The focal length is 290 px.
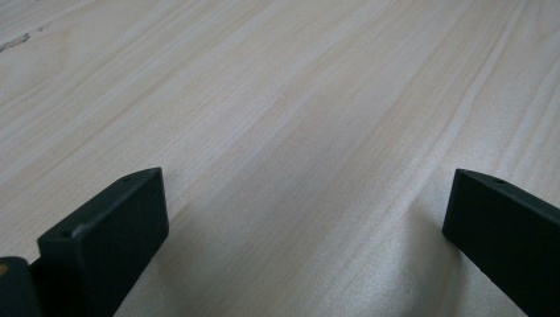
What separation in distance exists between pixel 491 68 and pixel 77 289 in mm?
169

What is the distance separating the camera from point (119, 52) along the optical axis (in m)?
0.135

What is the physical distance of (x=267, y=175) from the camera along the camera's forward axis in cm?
10.6

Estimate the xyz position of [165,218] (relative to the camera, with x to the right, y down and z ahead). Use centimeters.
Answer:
(-3.3, 1.8, 8.4)

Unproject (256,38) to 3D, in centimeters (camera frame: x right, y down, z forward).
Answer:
(-1.1, -5.8, 13.9)

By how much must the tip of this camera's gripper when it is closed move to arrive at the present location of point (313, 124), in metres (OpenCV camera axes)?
(0.004, -0.021, 0.003)

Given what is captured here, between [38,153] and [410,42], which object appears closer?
[38,153]

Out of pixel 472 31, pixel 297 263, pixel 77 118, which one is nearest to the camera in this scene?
pixel 297 263

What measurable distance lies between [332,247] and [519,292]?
0.048 meters

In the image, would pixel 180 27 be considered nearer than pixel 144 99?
No

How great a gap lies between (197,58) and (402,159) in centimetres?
10.0

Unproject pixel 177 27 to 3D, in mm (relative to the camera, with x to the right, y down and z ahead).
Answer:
(-51, -66, 143)

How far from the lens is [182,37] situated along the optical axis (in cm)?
14.0

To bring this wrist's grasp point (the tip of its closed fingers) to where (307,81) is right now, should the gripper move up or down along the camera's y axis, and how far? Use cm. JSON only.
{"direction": "up", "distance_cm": 4.2}

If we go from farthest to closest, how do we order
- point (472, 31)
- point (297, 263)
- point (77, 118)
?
point (472, 31), point (77, 118), point (297, 263)

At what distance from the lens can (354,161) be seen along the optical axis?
0.356 feet

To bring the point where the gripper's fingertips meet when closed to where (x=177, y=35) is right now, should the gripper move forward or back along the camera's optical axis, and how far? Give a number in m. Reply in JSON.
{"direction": "forward", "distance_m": 0.027}

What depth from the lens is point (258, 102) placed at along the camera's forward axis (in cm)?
12.1

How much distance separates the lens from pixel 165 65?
0.131m

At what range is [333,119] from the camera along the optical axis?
0.385 ft

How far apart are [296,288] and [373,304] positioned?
0.024 m

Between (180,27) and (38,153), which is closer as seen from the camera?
(38,153)

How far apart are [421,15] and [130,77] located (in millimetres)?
147

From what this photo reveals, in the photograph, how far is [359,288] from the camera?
0.290 feet

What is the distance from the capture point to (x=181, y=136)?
0.374 feet

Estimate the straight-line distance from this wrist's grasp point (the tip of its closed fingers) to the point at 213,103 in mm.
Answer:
49
